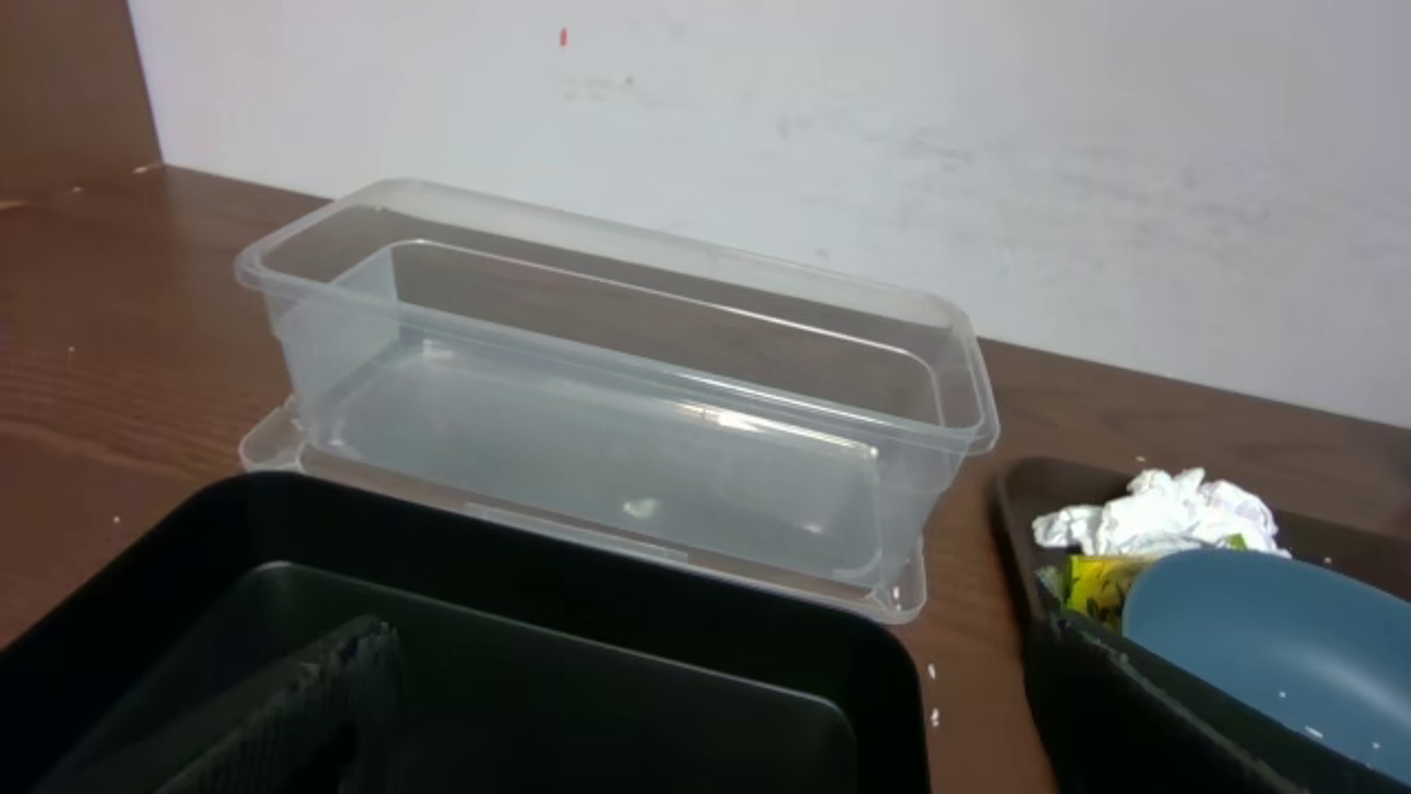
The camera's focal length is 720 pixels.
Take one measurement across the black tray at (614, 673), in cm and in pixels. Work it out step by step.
Physical size: about 26.7 cm
Opposite edges: (29, 632), (885, 632)
Apparent size = 885 - 29 = 856 px
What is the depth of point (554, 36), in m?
0.53
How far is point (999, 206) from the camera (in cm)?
55.8
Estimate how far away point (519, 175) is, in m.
0.59
